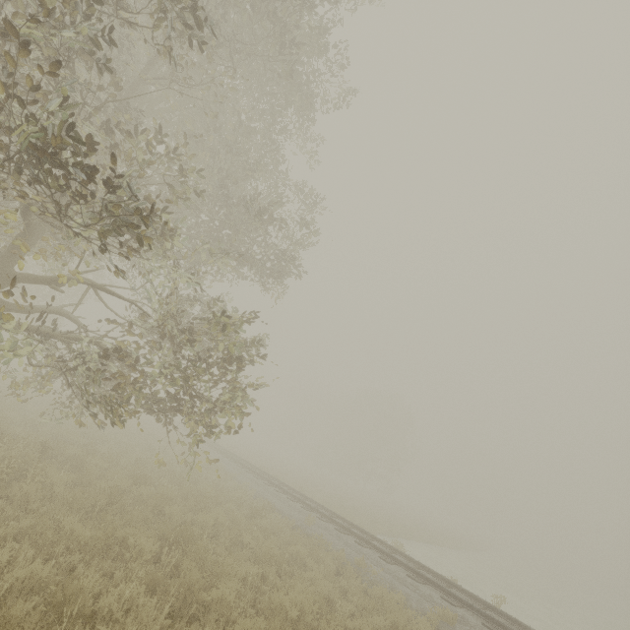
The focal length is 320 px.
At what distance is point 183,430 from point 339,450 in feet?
95.3

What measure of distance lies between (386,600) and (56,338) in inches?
409

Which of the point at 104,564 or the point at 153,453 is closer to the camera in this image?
the point at 104,564

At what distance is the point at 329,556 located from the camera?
10180 millimetres

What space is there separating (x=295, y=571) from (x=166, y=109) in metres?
14.4

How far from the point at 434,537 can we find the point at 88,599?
29181mm

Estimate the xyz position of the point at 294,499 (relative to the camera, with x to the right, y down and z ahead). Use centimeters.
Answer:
(-105, 958, 1634)

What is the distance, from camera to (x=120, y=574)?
17.6ft

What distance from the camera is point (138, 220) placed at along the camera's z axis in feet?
18.6

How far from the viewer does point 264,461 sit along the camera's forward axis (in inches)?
1336

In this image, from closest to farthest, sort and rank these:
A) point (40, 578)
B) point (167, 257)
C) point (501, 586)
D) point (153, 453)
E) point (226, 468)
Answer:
point (40, 578) → point (167, 257) → point (153, 453) → point (226, 468) → point (501, 586)

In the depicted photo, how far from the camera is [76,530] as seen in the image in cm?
575

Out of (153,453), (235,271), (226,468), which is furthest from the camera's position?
(226,468)

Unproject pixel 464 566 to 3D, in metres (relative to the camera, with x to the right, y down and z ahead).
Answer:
(11.28, 19.03, 23.83)

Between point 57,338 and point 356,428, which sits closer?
point 57,338

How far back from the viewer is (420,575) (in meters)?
10.7

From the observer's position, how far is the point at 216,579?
244 inches

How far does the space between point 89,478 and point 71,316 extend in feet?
14.7

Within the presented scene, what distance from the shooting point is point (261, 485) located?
17.5 meters
